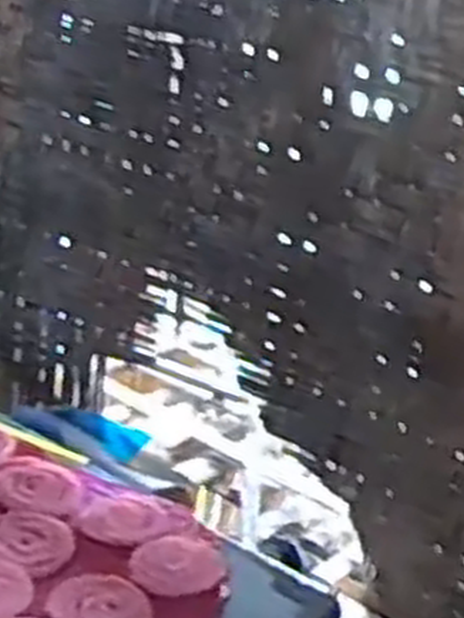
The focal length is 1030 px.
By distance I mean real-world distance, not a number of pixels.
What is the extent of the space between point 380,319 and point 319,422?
146 millimetres

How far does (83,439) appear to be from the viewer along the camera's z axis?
4.531 ft

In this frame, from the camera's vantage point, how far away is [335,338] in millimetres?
1104

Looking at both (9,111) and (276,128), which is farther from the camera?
(9,111)

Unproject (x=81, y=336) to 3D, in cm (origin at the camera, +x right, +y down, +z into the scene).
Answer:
(-20.3, 3.7, 139.8)

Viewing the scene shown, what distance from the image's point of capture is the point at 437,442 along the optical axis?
3.409ft

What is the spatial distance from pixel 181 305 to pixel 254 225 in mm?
191

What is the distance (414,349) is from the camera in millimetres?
1035

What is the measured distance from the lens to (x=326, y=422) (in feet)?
3.686

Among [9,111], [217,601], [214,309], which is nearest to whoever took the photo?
[217,601]

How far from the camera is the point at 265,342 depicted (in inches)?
46.05

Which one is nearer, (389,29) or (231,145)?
(389,29)

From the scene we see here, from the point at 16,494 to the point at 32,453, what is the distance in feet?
0.291

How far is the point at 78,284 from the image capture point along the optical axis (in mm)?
1354

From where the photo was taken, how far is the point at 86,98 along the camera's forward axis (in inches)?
49.22

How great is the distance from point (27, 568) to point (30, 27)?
702mm

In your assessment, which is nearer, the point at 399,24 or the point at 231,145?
the point at 399,24

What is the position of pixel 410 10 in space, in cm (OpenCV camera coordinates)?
(16.5, -27.6, 95.2)

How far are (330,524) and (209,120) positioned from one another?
19.53 inches

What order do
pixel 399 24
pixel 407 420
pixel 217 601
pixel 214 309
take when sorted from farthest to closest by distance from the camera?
pixel 214 309
pixel 407 420
pixel 399 24
pixel 217 601

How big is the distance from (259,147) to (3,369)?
0.562 m

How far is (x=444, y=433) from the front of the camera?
1031 mm

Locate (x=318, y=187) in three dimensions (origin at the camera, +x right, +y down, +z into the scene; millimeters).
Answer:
(90, -128, 1083)
